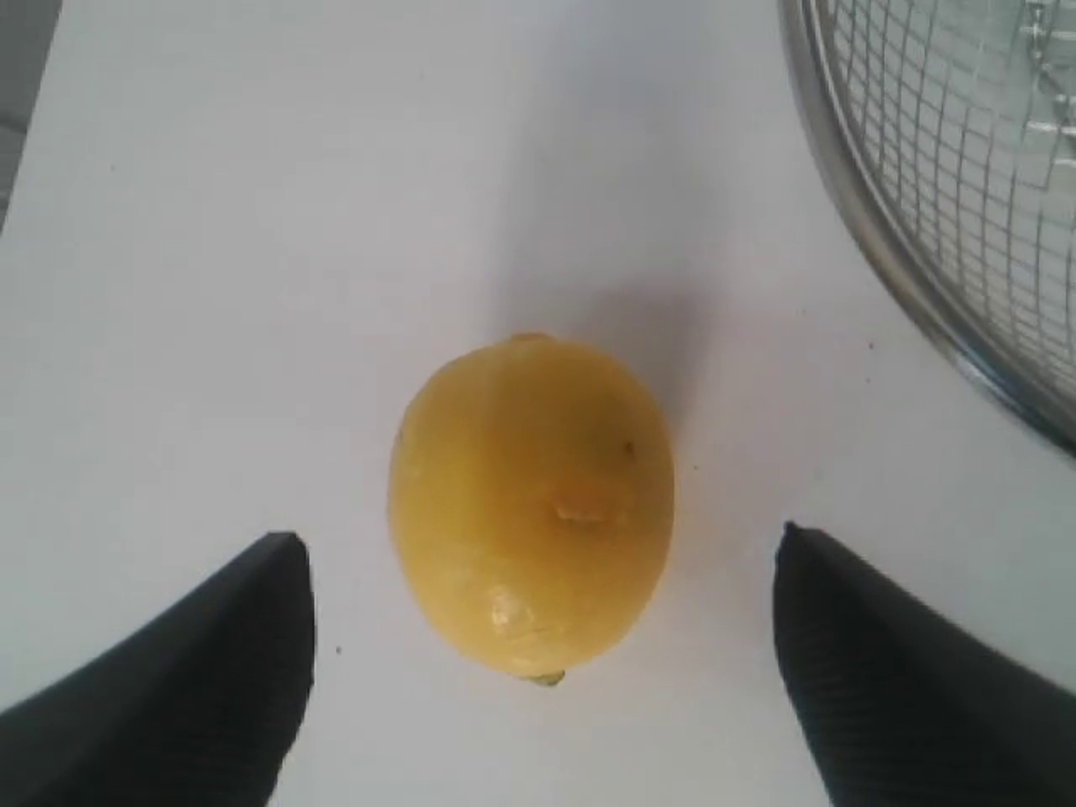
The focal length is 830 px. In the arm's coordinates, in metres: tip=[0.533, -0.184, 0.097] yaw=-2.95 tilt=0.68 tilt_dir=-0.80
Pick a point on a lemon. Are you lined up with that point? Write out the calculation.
Lemon: at (533, 501)
Going straight down, the gripper lands at: (621, 575)
Error right in the image ≈ -0.013 m
Error up in the image ≈ 0.013 m
Image right, in the arm's axes = (cos(yaw), sin(yaw)) = (cos(-2.95), sin(-2.95)) = (-0.982, -0.190)
Image up, in the arm's axes = (-sin(yaw), cos(yaw)) = (0.190, -0.982)
Move = error right × image right + error up × image up = -0.013 × (-0.982, -0.190) + 0.013 × (0.190, -0.982) = (0.015, -0.010) m
New position = tip + move = (0.533, -0.184) + (0.015, -0.010) = (0.548, -0.194) m
Length of the move = √(0.015² + (-0.010)²) = 0.018 m
Lined up (within 0.02 m)? 0.018 < 0.02, so yes
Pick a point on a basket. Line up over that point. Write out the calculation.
Basket: at (900, 278)
Going straight down, the gripper lands at: (621, 575)
Error right in the image ≈ 0.049 m
Error up in the image ≈ 0.044 m
Image right, in the arm's axes = (cos(yaw), sin(yaw)) = (cos(-2.95), sin(-2.95)) = (-0.982, -0.190)
Image up, in the arm's axes = (-sin(yaw), cos(yaw)) = (0.190, -0.982)
Move = error right × image right + error up × image up = 0.049 × (-0.982, -0.190) + 0.044 × (0.190, -0.982) = (-0.040, -0.053) m
New position = tip + move = (0.533, -0.184) + (-0.040, -0.053) = (0.493, -0.237) m
Length of the move = √((-0.040)² + (-0.053)²) = 0.066 m
Lined up already (within 0.02 m)? 0.066 ≥ 0.02, so no
